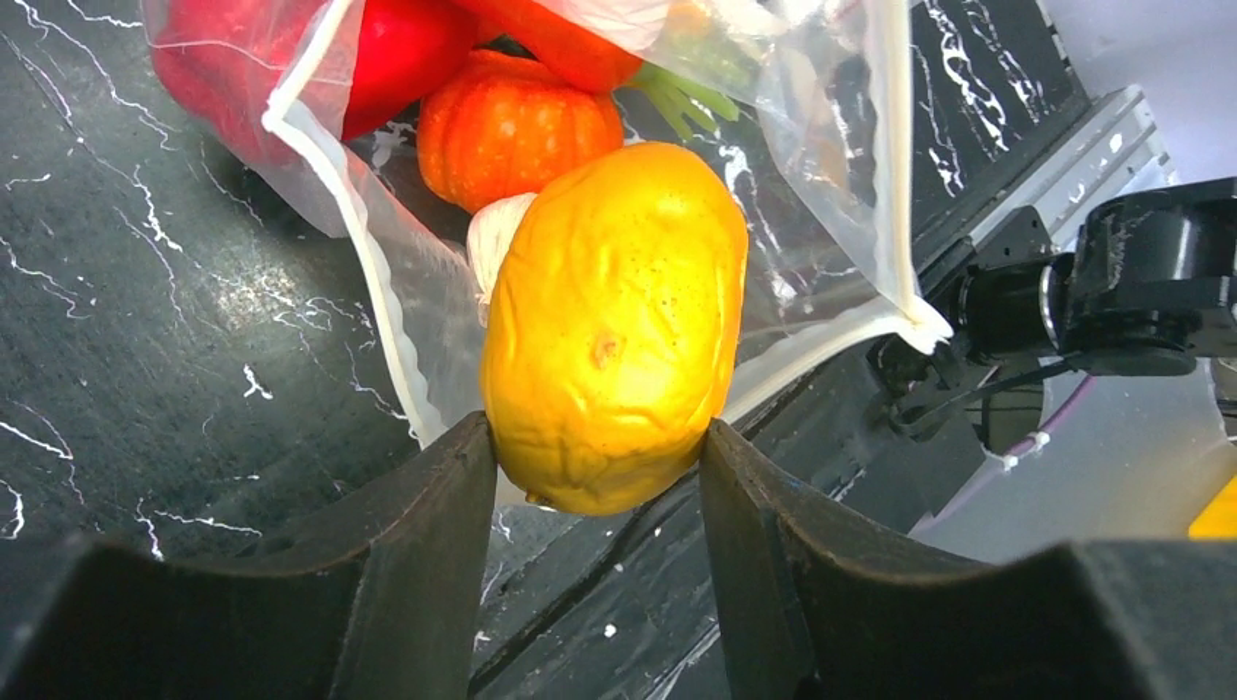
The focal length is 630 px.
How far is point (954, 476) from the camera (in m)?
0.410
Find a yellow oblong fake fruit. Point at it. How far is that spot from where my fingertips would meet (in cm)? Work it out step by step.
Where the fingertips would meet: pixel (596, 431), depth ≈ 14.9 cm
Yellow oblong fake fruit: pixel (616, 302), depth ≈ 12.0 cm
Forward = object depth − fingertip depth = 12.0 − 14.9 = -2.9 cm
Right of the fingertips ≈ 0.4 cm
Down from the fingertips ≈ -2.8 cm
Total distance = √(forward² + right² + down²) = √((-2.9)² + 0.4² + (-2.8)²) = 4.1 cm
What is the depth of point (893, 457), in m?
0.388
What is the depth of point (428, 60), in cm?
21.0
